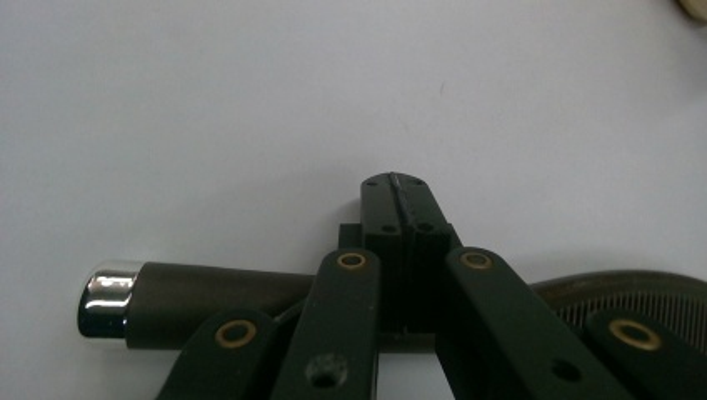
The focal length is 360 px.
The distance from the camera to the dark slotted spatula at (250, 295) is 79 millimeters.
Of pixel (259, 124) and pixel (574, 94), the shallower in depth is pixel (259, 124).
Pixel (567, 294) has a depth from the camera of 104 millimeters.
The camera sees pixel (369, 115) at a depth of 121 millimeters.
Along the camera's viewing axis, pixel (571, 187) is 138 millimeters out.
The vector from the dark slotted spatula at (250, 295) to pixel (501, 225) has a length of 88 millimeters.
